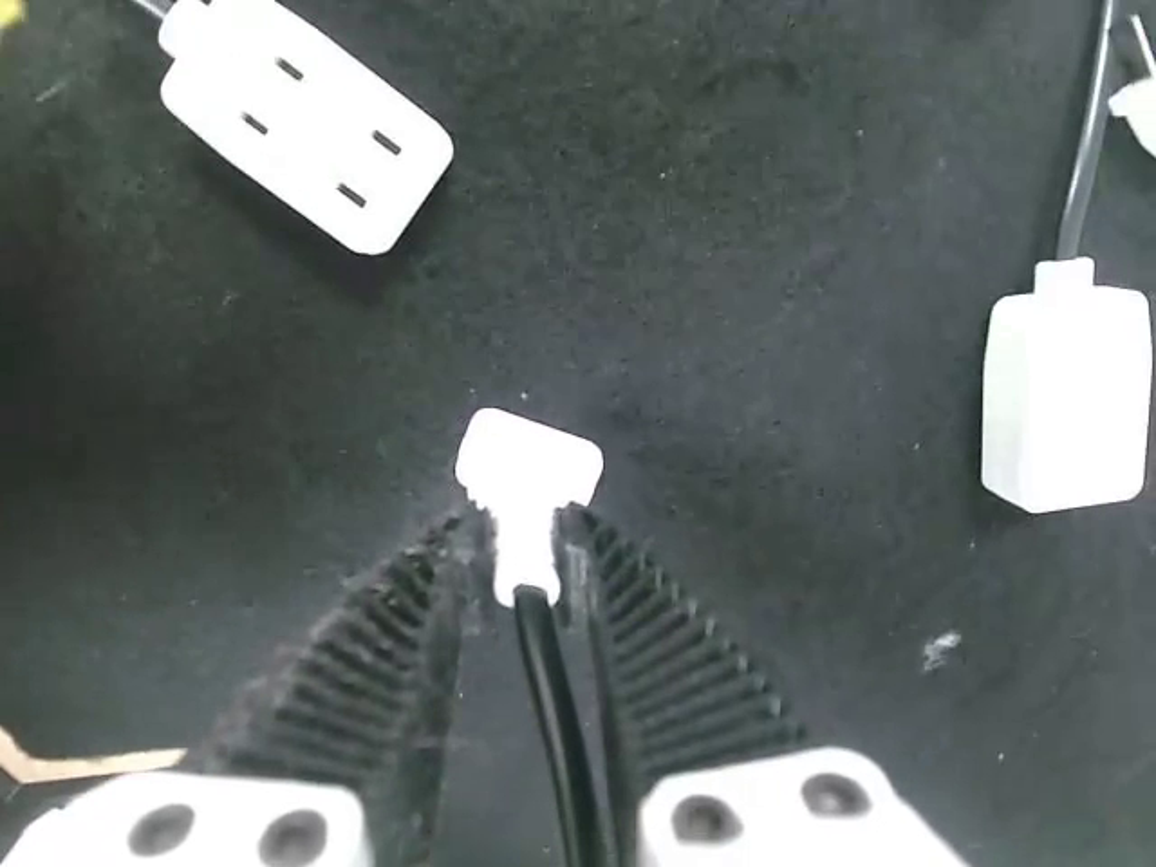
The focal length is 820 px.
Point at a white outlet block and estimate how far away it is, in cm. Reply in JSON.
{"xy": [304, 123], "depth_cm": 16.0}
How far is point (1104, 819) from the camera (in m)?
0.240
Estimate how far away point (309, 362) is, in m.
0.184
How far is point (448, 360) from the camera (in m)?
0.186
